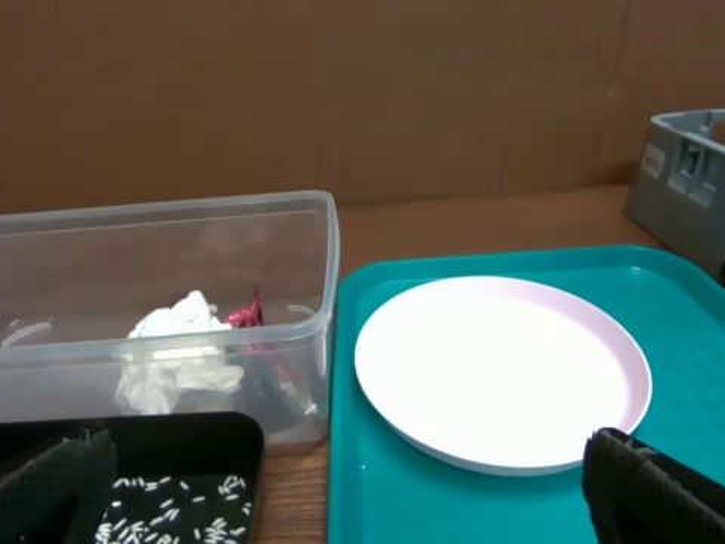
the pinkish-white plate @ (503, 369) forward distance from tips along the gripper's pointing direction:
20 centimetres
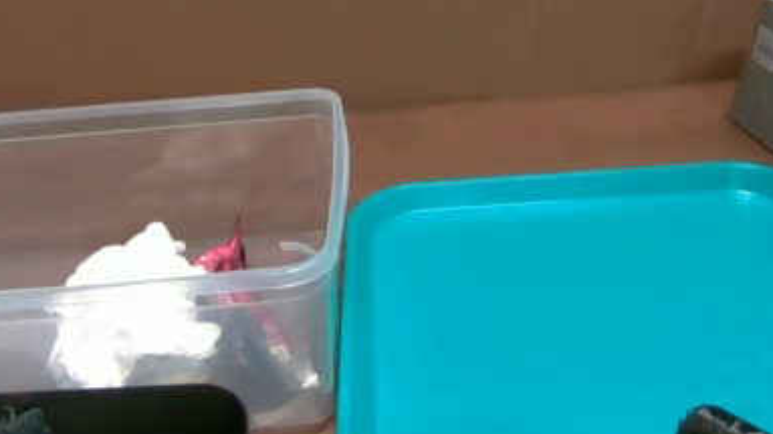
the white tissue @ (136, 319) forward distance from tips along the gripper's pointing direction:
13 centimetres
